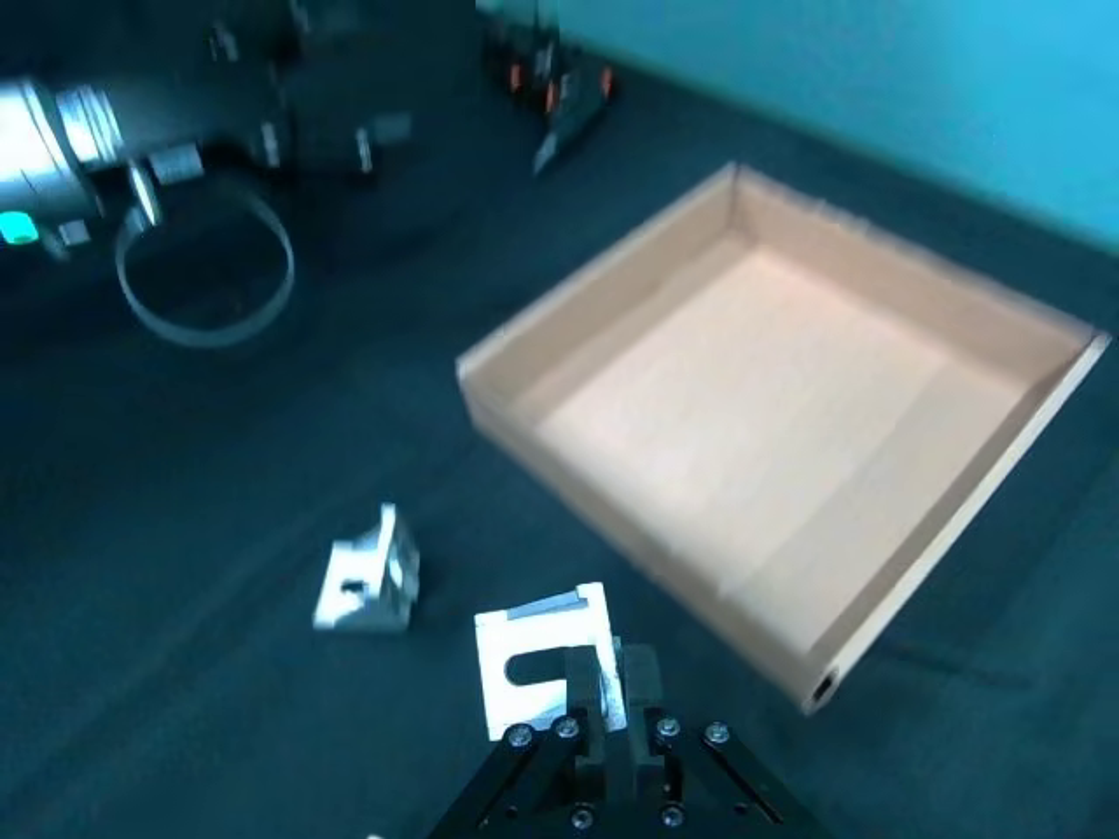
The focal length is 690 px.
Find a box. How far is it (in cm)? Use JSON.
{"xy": [778, 401], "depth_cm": 33.4}
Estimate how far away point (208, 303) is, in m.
0.412
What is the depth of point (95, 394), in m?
0.374
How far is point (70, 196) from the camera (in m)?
0.304
